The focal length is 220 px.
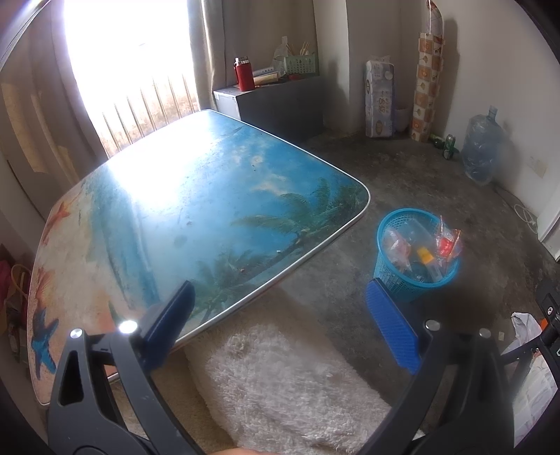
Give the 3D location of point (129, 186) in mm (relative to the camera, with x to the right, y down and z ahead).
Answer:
(-277, -68, 317)

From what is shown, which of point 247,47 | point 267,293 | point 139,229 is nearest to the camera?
point 267,293

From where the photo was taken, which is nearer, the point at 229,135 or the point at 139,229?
the point at 139,229

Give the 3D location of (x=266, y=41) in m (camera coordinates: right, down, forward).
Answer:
(-0.097, -1.106, 0.960)

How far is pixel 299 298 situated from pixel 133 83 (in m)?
2.27

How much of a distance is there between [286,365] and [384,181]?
102.6cm

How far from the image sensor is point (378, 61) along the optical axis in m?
0.94

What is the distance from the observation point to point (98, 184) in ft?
1.17

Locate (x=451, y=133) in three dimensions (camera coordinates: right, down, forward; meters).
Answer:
(1.232, -0.659, 1.105)

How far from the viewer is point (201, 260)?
0.654ft

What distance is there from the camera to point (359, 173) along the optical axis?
1.03 m

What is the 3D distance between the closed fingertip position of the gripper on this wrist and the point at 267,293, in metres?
0.07

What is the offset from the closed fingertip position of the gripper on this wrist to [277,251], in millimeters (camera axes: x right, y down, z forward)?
(-4, -9, 68)

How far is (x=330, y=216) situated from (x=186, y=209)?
17.5 centimetres

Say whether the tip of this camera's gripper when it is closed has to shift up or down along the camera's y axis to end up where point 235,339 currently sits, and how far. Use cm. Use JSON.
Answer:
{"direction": "down", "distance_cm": 6.2}

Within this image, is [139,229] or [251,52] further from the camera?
[251,52]

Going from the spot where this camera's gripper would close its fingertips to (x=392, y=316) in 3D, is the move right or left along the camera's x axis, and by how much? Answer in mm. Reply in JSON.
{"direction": "right", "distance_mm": 48}

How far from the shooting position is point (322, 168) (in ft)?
0.91

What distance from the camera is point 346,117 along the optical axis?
4.122 feet

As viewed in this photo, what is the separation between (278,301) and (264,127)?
107.4 centimetres

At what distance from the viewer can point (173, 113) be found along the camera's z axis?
183.9cm

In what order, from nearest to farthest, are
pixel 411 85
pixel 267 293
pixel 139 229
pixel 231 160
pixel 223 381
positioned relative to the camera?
1. pixel 223 381
2. pixel 267 293
3. pixel 139 229
4. pixel 231 160
5. pixel 411 85

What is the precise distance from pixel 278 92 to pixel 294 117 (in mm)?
194

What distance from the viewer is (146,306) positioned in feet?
0.55

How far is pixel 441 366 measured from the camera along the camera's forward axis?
0.142ft

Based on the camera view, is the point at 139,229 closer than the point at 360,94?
Yes

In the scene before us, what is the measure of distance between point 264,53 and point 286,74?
236mm
